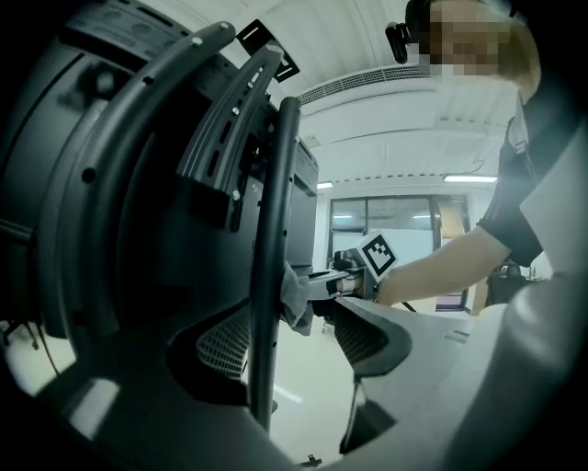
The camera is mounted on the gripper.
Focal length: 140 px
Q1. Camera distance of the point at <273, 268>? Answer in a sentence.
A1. The point at <273, 268> sits about 19.7 cm away.

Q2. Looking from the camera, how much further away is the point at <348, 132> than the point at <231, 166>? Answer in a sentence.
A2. I'd say 125.6 cm.

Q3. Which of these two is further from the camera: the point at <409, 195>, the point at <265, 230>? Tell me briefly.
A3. The point at <409, 195>, by depth.

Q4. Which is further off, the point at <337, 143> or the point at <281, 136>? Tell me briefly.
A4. Looks like the point at <337, 143>.

